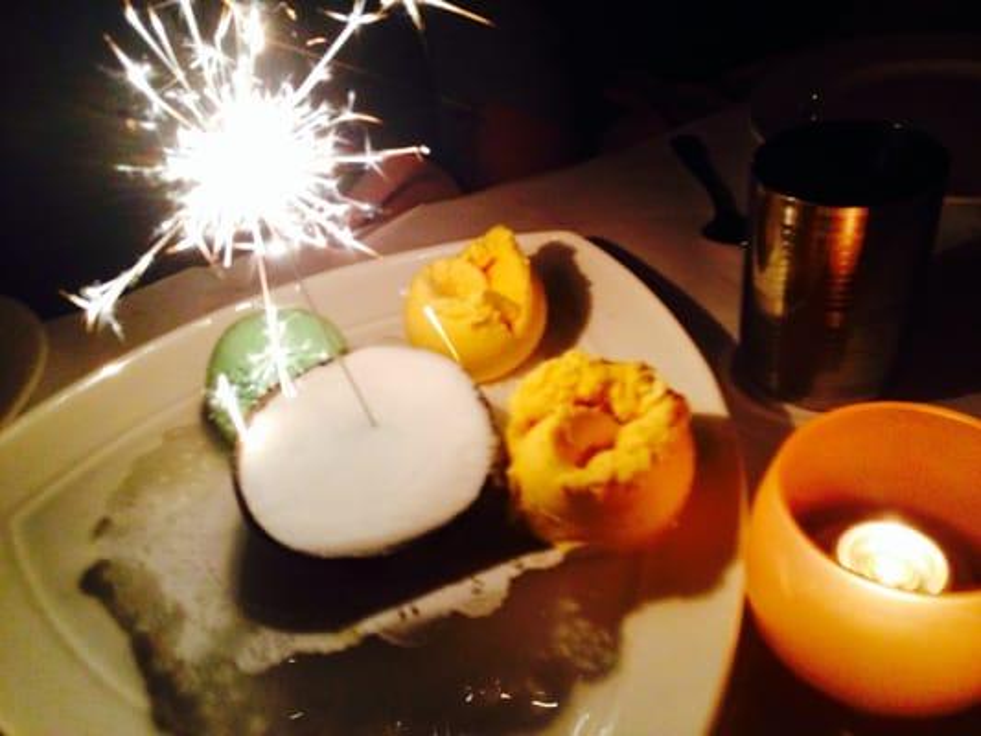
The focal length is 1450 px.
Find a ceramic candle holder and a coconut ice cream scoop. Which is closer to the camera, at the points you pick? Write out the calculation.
Ceramic candle holder: pixel (845, 602), depth ≈ 42.2 cm
Coconut ice cream scoop: pixel (365, 457), depth ≈ 54.2 cm
Comparison: 42.2 < 54.2
Closer to the camera: ceramic candle holder
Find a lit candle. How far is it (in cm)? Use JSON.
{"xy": [893, 556], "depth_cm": 46.3}
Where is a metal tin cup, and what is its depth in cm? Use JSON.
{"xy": [834, 256], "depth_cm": 51.9}
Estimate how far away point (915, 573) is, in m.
0.459
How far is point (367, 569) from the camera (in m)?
0.511
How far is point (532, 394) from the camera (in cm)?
51.0
